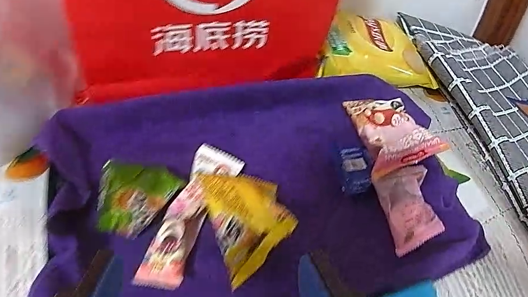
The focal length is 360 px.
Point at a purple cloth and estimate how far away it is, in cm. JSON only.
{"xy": [282, 127], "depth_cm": 33.8}
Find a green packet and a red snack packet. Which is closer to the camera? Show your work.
Green packet: pixel (134, 193), depth ≈ 23.5 cm
Red snack packet: pixel (386, 130), depth ≈ 27.6 cm
Compare the depths: 23.5 < 27.6
Answer: green packet
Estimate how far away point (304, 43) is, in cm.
30.2
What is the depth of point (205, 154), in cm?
29.5
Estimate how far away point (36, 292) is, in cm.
20.1
